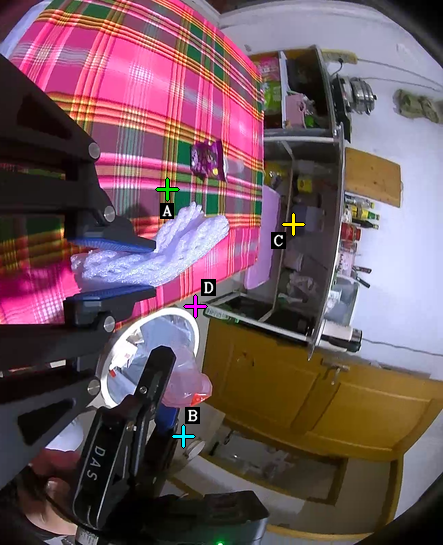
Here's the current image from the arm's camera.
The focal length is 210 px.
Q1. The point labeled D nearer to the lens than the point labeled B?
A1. yes

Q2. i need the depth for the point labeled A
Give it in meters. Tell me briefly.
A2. About 0.26 meters from the camera.

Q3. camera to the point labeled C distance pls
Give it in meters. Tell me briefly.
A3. 1.18 meters from the camera.

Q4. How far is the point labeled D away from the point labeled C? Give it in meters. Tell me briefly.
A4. I'd say 0.78 meters.

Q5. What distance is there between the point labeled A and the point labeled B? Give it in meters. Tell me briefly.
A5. About 2.17 meters.

